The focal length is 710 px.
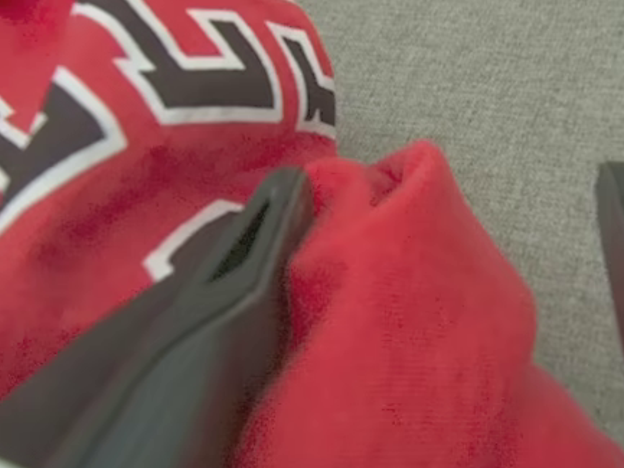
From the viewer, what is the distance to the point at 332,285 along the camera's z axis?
9.7 centimetres

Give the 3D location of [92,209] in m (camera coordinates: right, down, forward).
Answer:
(-0.032, -0.004, 0.111)

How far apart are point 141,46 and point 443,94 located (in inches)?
3.69

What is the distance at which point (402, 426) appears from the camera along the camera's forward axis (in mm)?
88

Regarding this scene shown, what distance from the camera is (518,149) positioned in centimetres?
17.1

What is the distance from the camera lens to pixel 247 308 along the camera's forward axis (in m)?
0.087

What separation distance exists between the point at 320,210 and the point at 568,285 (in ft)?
0.218

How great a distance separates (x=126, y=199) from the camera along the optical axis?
0.376 feet

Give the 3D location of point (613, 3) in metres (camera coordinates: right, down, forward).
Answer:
(0.085, -0.065, 0.188)

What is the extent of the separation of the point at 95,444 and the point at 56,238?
4.4 cm

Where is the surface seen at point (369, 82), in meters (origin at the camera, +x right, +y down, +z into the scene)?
(0.016, -0.043, 0.202)

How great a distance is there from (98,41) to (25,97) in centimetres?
2.3

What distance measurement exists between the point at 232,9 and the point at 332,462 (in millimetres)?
83

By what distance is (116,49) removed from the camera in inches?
4.73

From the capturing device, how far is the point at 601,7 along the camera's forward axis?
0.618ft

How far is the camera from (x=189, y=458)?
0.245 ft

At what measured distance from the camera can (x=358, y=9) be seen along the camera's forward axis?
224 millimetres
